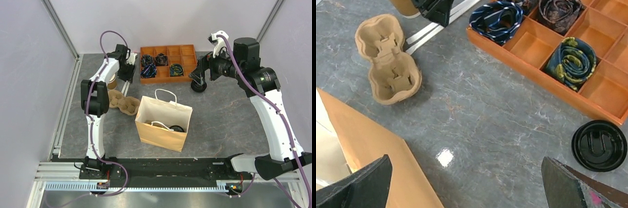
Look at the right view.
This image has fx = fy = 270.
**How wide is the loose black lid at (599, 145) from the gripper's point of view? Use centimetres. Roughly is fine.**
9 centimetres

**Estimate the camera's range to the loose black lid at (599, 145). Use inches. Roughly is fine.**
19 inches

